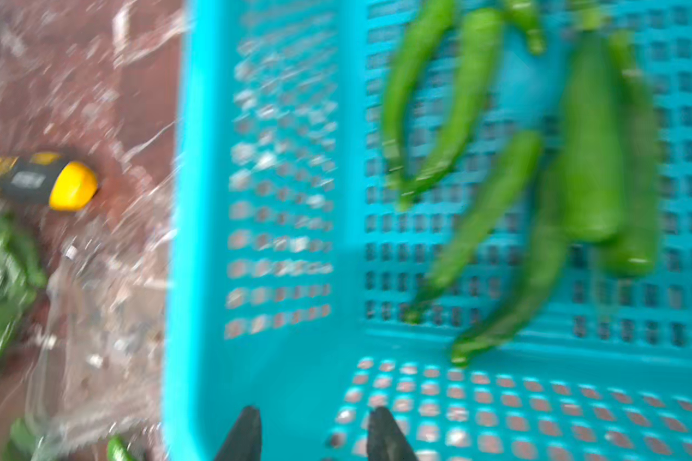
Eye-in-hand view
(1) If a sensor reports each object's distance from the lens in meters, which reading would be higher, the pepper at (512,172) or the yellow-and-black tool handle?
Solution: the yellow-and-black tool handle
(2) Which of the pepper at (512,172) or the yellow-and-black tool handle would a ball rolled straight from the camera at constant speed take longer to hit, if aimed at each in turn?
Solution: the yellow-and-black tool handle
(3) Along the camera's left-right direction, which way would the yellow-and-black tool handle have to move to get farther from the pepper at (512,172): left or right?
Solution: left
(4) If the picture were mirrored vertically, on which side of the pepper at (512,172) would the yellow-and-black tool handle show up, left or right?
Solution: left
